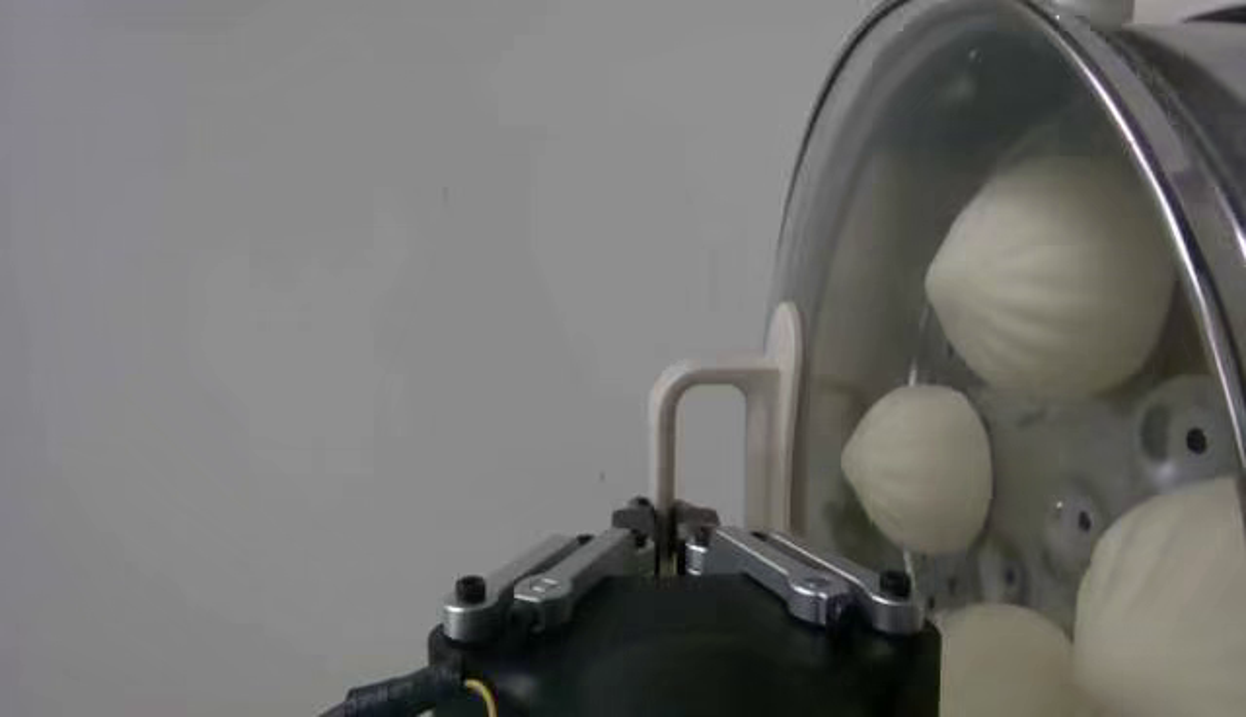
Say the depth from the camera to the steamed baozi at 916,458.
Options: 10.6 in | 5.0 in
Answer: 10.6 in
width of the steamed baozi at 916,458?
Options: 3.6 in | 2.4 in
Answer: 2.4 in
